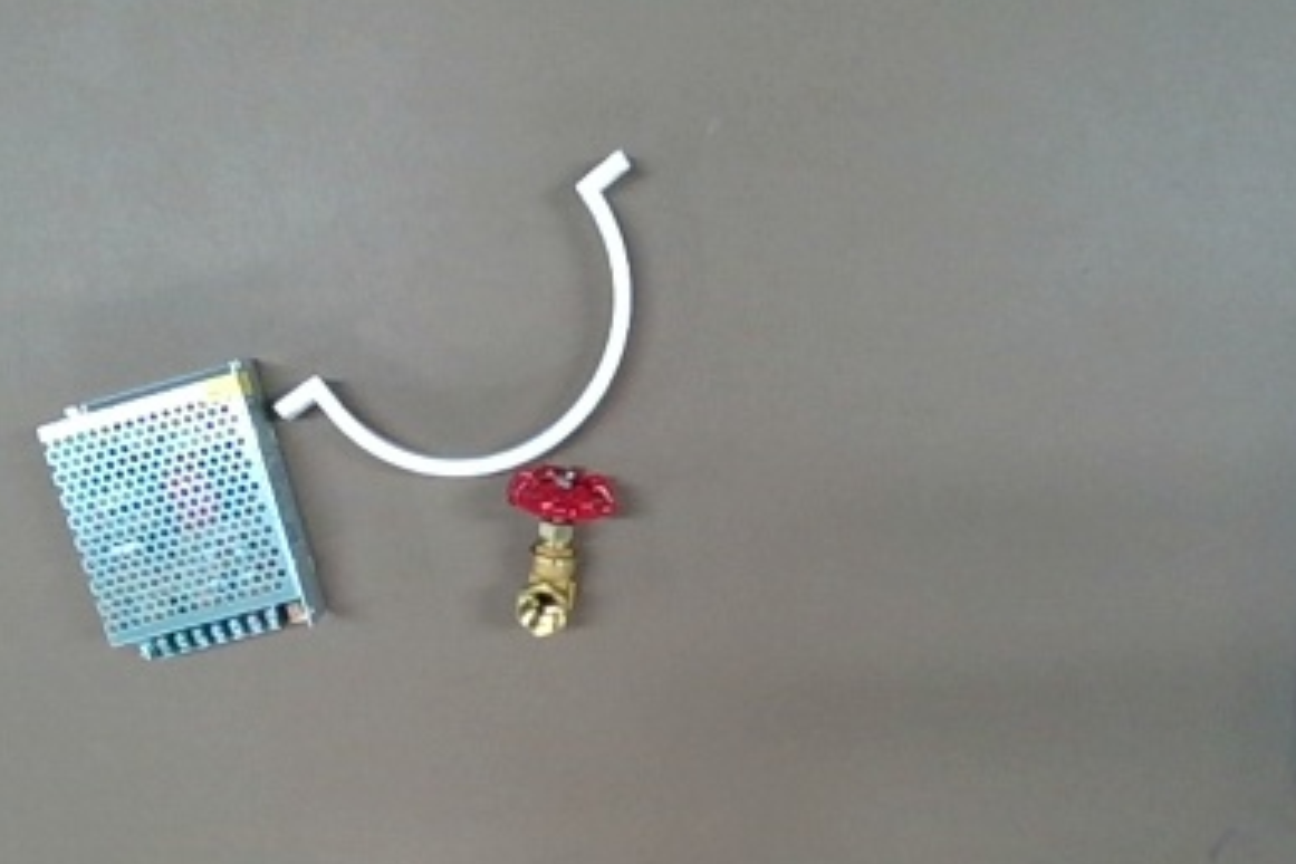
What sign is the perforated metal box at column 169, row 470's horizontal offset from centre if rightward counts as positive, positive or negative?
negative

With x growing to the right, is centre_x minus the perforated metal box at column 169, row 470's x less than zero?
no

